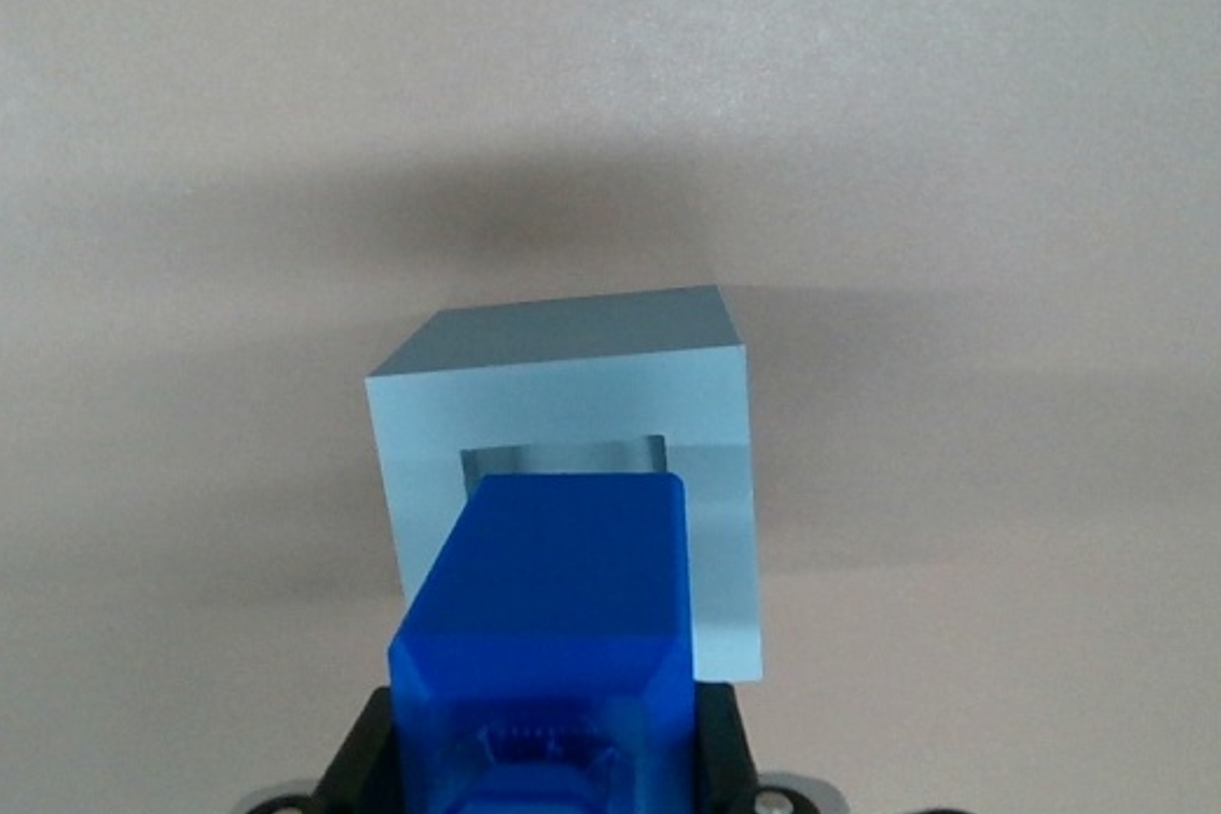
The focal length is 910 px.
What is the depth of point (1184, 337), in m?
0.287
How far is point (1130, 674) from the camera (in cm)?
32.2
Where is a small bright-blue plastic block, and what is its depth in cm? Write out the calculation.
Position in the image: (541, 658)
Opposite edges: (394, 699), (693, 699)
Size in pixels = 693 - 394 = 299 px
Actual size ≈ 4.4 cm
Depth = focal length · actual size / size in pixels = 910 · 4.4 / 299 = 13.4 cm
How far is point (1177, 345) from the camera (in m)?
0.287
